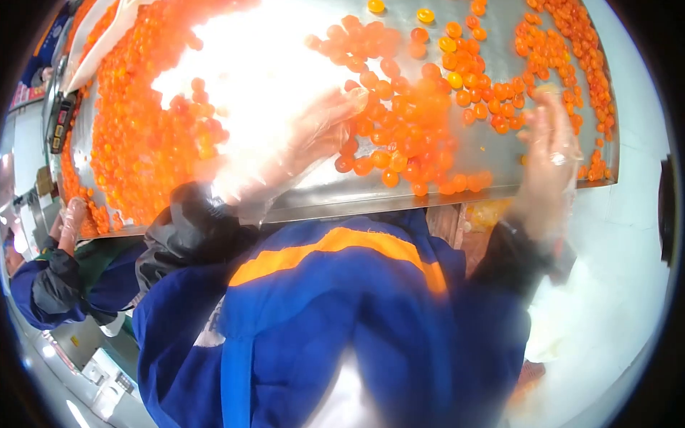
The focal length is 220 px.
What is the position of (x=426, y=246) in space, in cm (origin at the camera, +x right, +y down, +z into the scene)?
(11.0, 4.2, 27.5)

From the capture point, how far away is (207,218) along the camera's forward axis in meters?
0.21

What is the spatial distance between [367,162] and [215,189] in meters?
0.20

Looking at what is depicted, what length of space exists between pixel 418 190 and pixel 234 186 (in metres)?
0.25

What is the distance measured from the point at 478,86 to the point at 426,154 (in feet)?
0.47

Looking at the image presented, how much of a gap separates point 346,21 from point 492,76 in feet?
0.78

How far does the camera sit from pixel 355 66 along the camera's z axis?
0.26m

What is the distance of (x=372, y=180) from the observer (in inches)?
12.64

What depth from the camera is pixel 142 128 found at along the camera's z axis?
0.29 meters

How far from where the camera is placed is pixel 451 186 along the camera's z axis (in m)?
0.31

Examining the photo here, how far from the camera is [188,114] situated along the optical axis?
28.4cm

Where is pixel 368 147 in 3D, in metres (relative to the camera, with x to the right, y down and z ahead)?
(0.037, -0.094, 0.306)

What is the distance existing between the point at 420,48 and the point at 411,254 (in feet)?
0.92

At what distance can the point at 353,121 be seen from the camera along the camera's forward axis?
0.954 feet

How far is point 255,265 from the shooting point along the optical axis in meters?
0.21

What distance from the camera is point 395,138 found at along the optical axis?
291 mm

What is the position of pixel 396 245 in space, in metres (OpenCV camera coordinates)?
(0.055, 0.032, 0.224)
